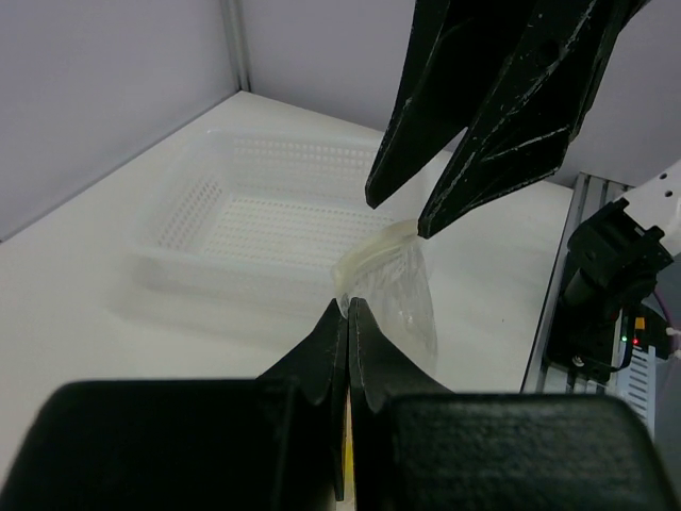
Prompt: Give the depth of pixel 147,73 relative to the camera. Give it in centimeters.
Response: 72 cm.

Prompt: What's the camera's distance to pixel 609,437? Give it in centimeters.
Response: About 3 cm.

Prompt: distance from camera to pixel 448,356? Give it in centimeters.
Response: About 48 cm.

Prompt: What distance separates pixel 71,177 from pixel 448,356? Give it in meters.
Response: It comes to 0.64 m.

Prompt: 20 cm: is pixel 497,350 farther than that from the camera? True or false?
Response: true

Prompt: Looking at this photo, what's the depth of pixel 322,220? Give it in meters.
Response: The depth is 0.63 m.

